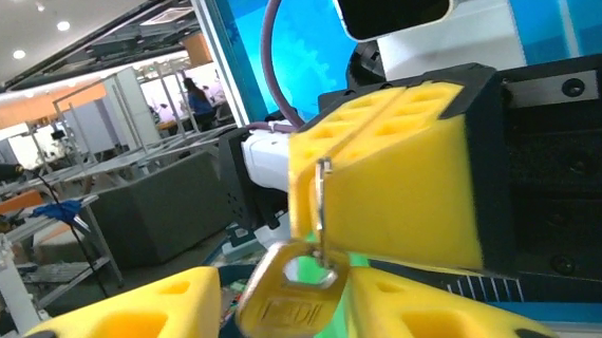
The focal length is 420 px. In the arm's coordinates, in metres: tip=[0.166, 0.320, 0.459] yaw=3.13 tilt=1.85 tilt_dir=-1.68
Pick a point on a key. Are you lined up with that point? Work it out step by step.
Key: pixel (279, 308)
Where the gripper would land if lowered straight down: (290, 311)
Error right in the image ≈ -0.001 m
Error up in the image ≈ -0.006 m
Image right, in the arm's axes = (cos(yaw), sin(yaw)) = (cos(3.13), sin(3.13)) = (-1.000, 0.012)
Image up, in the arm's axes = (-sin(yaw), cos(yaw)) = (-0.012, -1.000)
Move = error right * image right + error up * image up = -0.001 * (-1.000, 0.012) + (-0.006) * (-0.012, -1.000) = (0.001, 0.006) m
Goal = tip + move = (0.166, 0.320) + (0.001, 0.006) = (0.167, 0.326) m
Distance to move = sqrt(0.001^2 + 0.006^2) = 0.006 m
Lined up (within 0.02 m)? 0.006 < 0.02, so yes
